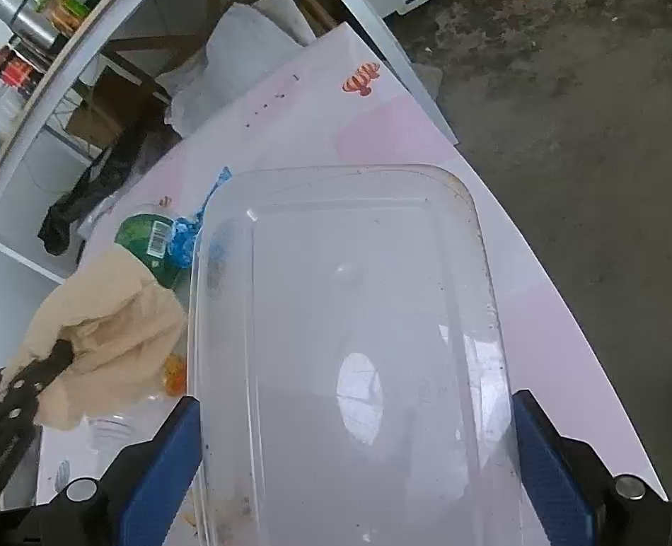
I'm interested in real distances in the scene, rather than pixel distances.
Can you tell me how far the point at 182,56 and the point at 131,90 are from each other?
1.274ft

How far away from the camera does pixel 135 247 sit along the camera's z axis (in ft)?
1.097

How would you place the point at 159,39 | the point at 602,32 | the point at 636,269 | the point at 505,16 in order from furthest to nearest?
the point at 159,39, the point at 505,16, the point at 602,32, the point at 636,269

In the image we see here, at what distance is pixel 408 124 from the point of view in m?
0.285

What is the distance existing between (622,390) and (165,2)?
1.890m

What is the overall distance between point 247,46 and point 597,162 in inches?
39.09

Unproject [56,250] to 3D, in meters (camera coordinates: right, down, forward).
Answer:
(-0.839, -0.074, 1.113)

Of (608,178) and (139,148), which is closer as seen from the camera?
(608,178)

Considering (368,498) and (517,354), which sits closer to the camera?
(368,498)

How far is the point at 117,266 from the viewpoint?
26.5cm

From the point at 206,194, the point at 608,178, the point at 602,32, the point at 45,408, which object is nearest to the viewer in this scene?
the point at 45,408

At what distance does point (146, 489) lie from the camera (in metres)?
0.077

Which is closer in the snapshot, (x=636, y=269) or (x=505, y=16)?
(x=636, y=269)

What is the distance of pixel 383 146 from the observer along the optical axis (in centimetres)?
28.8

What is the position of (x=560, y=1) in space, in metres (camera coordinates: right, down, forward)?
(0.625, -0.782, 0.934)

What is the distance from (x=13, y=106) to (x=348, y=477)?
1.386 meters

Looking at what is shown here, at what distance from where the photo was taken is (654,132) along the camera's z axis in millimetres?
623

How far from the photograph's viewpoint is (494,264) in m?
0.193

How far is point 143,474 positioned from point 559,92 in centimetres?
100.4

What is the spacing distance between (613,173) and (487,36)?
0.634m

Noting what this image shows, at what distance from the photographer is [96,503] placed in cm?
6.7

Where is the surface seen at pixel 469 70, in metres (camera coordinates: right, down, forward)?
(0.345, -0.537, 1.020)

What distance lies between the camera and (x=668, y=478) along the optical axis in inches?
15.53
